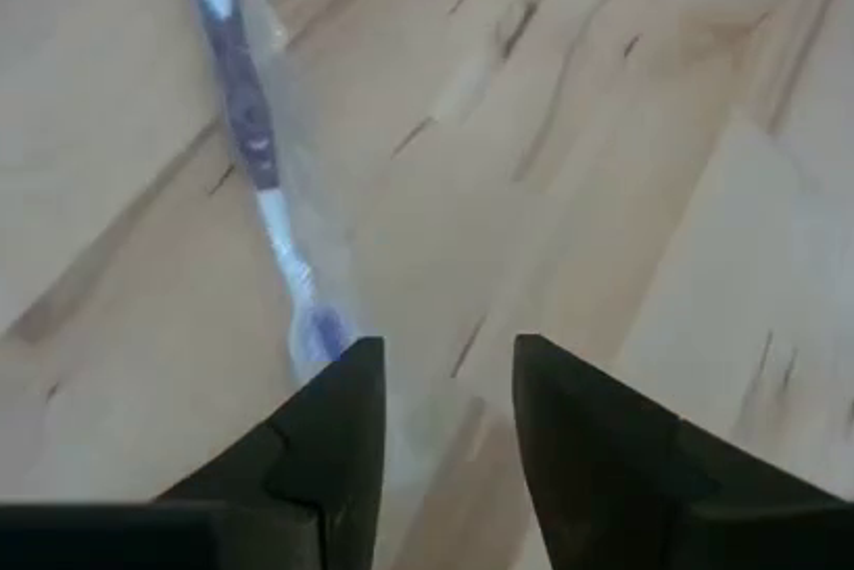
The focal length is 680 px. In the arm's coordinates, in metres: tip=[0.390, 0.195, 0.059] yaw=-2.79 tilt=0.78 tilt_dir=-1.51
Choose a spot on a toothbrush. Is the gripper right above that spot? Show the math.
Toothbrush: at (318, 328)
Going straight down, the gripper lands at: (361, 418)
Offset right in the image ≈ -0.012 m
Offset up in the image ≈ 0.022 m
Image right, in the arm's axes = (cos(yaw), sin(yaw)) = (cos(-2.79), sin(-2.79)) = (-0.939, -0.344)
Image up, in the arm's axes = (-sin(yaw), cos(yaw)) = (0.344, -0.939)
Move = offset right × image right + offset up × image up = -0.012 × (-0.939, -0.344) + 0.022 × (0.344, -0.939) = (0.019, -0.017) m
New position = tip + move = (0.390, 0.195) + (0.019, -0.017) = (0.409, 0.178) m
Length of the move = √(0.019² + (-0.017)²) = 0.025 m
Lined up (within 0.02 m)? 0.025 ≥ 0.02, so no
